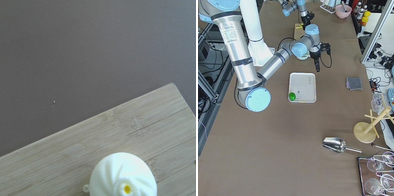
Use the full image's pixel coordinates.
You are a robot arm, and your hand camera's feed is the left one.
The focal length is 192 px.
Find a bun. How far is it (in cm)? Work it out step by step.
Location: (123, 178)
Opposite edges: (91, 175), (153, 175)
Apparent size = 153 - 91 = 62 px
True size ≈ 5.5 cm
Depth = focal length * true size / apparent size = 192 * 5.5 / 62 = 17.0 cm
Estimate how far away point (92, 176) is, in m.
0.174
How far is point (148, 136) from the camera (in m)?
0.205
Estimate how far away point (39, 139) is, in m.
0.218
